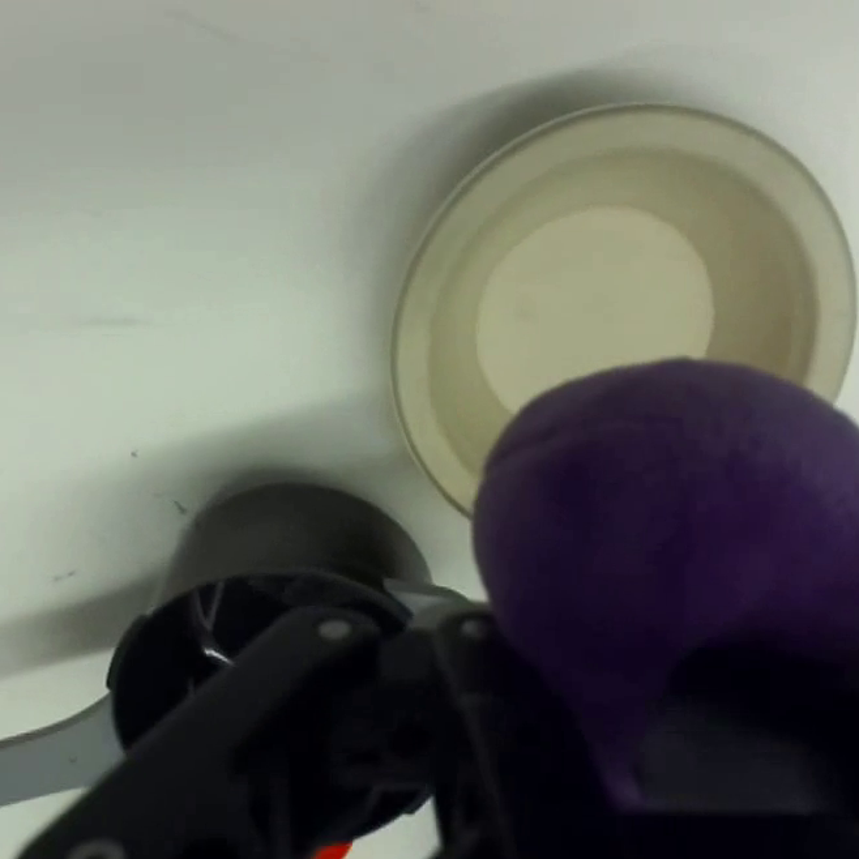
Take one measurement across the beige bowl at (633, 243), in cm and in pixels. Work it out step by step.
Physical size ≈ 14.9 cm
Edges: (393, 351), (836, 215)
Apparent size = √((836 − 393)² + (351 − 215)²) = 463 px
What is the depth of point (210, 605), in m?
0.393
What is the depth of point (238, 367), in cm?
36.0
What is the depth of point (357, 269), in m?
0.347
